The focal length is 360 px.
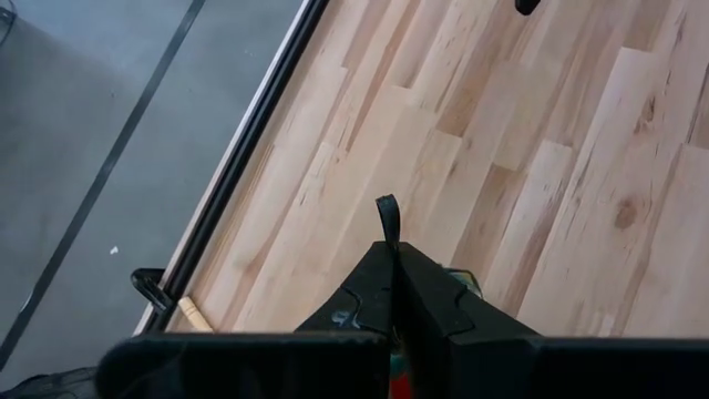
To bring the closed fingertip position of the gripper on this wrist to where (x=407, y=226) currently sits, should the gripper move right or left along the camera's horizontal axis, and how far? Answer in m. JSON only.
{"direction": "right", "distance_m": 0.054}

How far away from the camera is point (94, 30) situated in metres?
2.008

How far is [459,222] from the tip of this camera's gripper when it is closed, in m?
0.348

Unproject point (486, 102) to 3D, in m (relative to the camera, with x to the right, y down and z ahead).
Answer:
(0.170, -0.130, 0.464)

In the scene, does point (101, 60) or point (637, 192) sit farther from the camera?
point (101, 60)

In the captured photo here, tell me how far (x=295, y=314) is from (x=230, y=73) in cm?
153.3

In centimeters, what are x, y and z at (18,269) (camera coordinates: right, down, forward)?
(-164.2, 32.7, 172.4)

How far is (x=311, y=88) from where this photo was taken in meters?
0.532

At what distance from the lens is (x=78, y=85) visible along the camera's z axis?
193.2 centimetres

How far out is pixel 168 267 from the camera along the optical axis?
50.9 cm

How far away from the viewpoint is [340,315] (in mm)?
64

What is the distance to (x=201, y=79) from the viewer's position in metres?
1.732

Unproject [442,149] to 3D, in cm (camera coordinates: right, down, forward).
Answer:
(11.2, -6.9, 46.4)

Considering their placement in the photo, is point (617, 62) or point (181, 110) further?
point (181, 110)

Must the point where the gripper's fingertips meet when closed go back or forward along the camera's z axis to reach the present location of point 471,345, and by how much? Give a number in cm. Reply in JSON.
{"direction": "back", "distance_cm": 5.9}

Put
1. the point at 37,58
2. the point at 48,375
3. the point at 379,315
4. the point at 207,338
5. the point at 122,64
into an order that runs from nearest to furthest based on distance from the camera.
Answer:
the point at 207,338 → the point at 379,315 → the point at 48,375 → the point at 122,64 → the point at 37,58

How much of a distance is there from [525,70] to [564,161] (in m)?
0.131

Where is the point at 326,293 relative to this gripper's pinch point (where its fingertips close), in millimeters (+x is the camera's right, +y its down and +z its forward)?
(-49, 96, 348)

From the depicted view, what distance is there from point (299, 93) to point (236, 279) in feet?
0.931

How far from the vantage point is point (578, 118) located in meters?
0.432

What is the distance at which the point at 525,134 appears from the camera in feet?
1.452

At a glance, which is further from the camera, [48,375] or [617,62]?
[48,375]

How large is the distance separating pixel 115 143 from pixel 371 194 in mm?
1800

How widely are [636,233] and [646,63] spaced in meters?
0.209

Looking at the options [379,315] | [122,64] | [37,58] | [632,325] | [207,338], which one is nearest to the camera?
[207,338]

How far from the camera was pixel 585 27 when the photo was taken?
0.455 m

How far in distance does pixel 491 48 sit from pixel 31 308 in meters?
2.172
